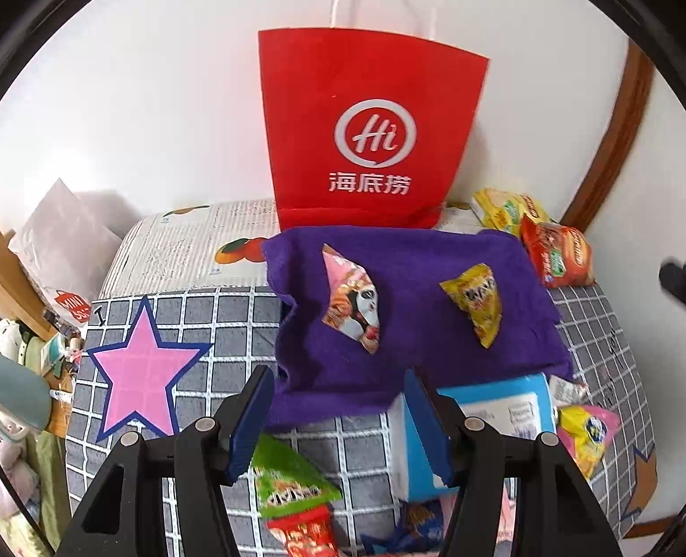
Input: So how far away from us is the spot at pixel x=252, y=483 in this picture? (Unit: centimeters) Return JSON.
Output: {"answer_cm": 18.0}
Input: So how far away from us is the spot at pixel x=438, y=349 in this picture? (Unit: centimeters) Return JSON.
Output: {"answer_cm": 27.5}
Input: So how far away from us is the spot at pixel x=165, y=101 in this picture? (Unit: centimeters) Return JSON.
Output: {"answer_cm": 26.4}
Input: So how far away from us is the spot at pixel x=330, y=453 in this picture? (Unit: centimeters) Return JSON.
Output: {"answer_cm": 20.7}
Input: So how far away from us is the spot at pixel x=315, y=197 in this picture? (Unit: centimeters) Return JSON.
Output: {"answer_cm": 32.3}
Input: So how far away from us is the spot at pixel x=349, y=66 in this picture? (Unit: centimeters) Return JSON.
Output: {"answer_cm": 19.6}
